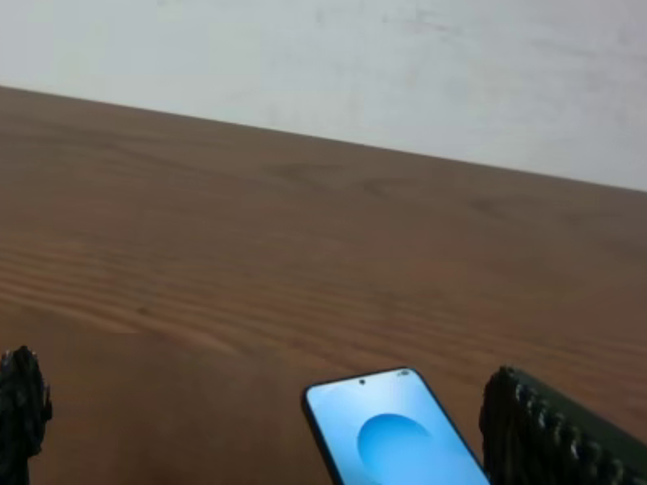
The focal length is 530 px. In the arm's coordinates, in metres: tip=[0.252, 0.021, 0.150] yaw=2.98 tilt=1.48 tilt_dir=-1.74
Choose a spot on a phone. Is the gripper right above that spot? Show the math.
Phone: at (398, 455)
Where the gripper would land: below the image
Gap right in the image: about 0.089 m
Gap up in the image: about 0.099 m
Image right, in the arm's axes = (cos(yaw), sin(yaw)) = (cos(2.98), sin(2.98)) = (-0.987, 0.161)
Image up, in the arm's axes = (-sin(yaw), cos(yaw)) = (-0.161, -0.987)
Move = gap right * image right + gap up * image up = 0.089 * (-0.987, 0.161) + 0.099 * (-0.161, -0.987) = (-0.104, -0.083) m
Target = tip + move = (0.252, 0.021) + (-0.104, -0.083) = (0.148, -0.062) m
Distance to move = sqrt((-0.104)^2 + (-0.083)^2) = 0.133 m
Lined up (within 0.02 m)? 0.133 >= 0.02, so no
